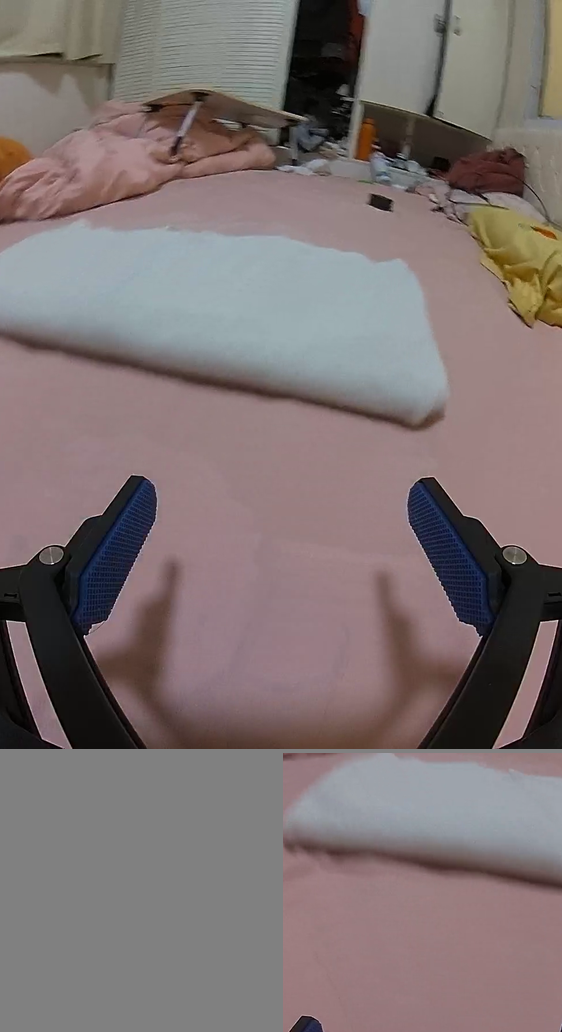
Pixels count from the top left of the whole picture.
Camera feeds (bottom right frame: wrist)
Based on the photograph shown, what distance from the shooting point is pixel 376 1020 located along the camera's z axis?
140 millimetres

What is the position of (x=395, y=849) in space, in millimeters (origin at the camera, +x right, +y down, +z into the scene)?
(-23, -37, 247)

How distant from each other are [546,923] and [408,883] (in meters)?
0.11

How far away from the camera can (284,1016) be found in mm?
139

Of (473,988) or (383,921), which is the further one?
(383,921)

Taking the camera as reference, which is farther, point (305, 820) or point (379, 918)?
point (305, 820)

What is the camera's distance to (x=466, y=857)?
0.775 ft

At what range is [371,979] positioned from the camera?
16.0cm

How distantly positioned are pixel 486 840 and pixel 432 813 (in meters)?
0.06

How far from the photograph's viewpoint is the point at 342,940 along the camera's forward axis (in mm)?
182

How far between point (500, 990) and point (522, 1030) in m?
0.03

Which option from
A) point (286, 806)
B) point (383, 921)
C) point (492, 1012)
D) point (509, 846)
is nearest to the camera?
point (492, 1012)

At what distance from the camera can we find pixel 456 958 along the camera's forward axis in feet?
0.56

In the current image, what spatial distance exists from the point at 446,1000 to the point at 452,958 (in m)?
0.03

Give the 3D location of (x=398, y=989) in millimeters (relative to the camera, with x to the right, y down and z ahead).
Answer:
(-14, 54, 155)

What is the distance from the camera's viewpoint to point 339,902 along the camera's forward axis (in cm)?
20.9

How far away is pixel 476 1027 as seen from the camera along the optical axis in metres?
0.14
